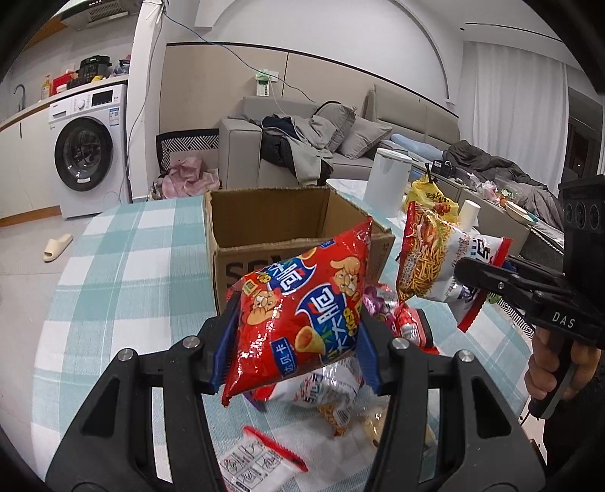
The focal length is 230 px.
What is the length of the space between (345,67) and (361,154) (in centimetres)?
132.9

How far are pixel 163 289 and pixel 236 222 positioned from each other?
17.7 centimetres

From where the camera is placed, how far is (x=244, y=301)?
3.69 inches

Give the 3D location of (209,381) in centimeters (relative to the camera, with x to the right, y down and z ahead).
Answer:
(-2.7, 4.5, 5.9)

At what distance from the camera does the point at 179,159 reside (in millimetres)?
2104

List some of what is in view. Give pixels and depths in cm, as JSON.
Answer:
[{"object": "open cardboard box", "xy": [272, 223], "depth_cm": 43.9}, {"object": "red chip bag", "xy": [303, 313], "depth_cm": 8.6}, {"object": "checked tabletop", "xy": [113, 273], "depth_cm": 32.9}]

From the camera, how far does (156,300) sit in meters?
0.306

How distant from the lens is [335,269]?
0.096 metres

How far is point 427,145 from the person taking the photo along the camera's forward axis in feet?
8.420

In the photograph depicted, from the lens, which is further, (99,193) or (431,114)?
(431,114)

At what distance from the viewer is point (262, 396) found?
0.171 meters

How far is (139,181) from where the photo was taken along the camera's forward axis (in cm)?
143.9

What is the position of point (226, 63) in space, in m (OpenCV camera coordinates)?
(-0.732, -1.816, 1.846)

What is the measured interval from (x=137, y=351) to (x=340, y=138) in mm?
2246

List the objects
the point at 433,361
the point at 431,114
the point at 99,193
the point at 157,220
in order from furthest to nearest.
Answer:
the point at 431,114 → the point at 99,193 → the point at 157,220 → the point at 433,361

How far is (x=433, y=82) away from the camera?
273.9 centimetres

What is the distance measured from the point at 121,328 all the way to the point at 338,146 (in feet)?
7.333
